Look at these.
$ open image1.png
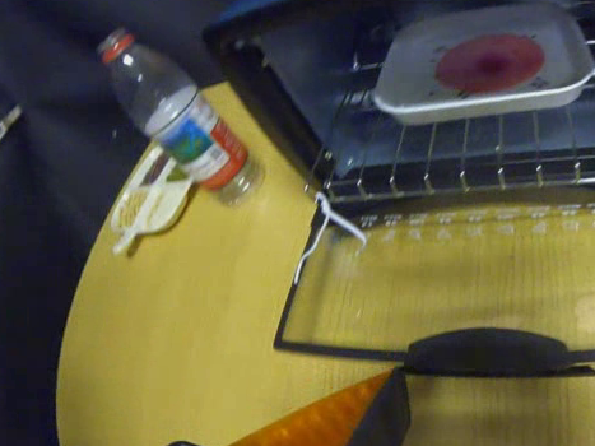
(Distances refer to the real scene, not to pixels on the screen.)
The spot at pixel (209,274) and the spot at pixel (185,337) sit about 66 millimeters from each other.
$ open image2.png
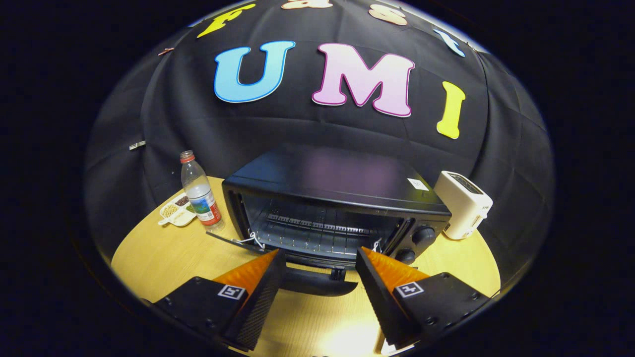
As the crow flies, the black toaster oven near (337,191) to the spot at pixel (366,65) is 540 millimeters.
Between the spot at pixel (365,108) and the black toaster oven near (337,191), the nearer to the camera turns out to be the black toaster oven near (337,191).
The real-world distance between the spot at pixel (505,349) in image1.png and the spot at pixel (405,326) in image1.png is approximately 60 millimeters.
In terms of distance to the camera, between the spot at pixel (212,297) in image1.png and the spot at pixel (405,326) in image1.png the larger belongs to the spot at pixel (212,297) in image1.png.
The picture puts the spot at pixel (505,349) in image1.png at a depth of 186 millimeters.
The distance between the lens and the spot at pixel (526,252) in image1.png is 204 millimeters.
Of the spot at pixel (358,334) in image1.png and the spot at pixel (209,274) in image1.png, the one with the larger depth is the spot at pixel (209,274) in image1.png.
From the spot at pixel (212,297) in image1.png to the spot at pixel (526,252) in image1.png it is 245 millimeters.
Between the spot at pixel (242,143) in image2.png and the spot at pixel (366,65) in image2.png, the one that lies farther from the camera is the spot at pixel (242,143) in image2.png.
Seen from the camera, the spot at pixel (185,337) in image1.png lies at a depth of 336 millimeters.
